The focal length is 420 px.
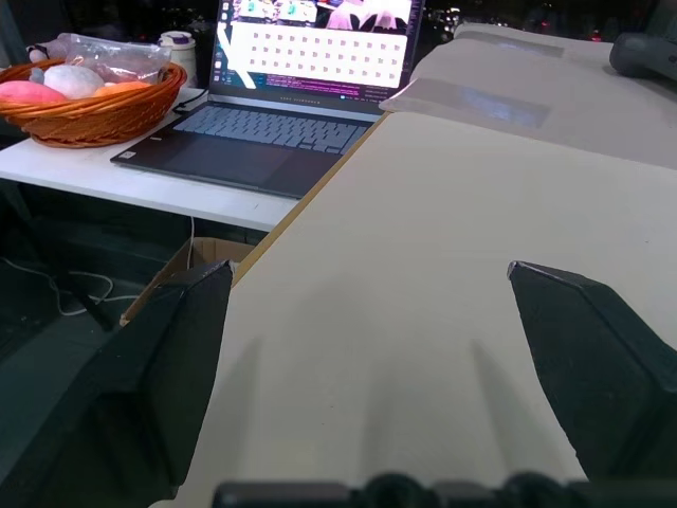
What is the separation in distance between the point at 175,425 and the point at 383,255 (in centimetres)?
12.7

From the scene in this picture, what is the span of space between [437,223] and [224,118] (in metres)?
0.475

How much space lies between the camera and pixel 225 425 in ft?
0.393

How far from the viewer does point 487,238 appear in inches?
7.63

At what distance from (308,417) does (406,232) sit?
0.104 metres

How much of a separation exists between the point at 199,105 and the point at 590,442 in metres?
0.658

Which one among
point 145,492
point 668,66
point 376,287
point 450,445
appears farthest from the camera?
point 668,66

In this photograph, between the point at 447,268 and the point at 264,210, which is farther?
the point at 264,210

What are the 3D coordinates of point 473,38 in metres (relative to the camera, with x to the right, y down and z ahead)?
(0.172, -0.275, 0.522)

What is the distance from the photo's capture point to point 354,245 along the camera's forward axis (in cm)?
18.8

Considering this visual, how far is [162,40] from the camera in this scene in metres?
0.685

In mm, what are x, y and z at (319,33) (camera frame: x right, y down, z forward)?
(-26, -333, 620)

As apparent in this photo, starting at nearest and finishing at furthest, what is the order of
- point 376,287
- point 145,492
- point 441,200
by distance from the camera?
1. point 145,492
2. point 376,287
3. point 441,200

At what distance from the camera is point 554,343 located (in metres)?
0.084

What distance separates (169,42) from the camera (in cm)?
67.8

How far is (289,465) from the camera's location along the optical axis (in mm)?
112

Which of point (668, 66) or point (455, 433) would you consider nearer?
point (455, 433)

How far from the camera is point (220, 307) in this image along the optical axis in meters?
0.096

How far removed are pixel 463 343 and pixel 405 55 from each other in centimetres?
55.7

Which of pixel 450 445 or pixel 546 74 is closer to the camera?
pixel 450 445

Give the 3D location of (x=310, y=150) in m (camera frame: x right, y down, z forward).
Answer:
(-0.033, -0.128, 0.508)

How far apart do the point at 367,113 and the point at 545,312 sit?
583 mm

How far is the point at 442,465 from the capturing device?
0.114m
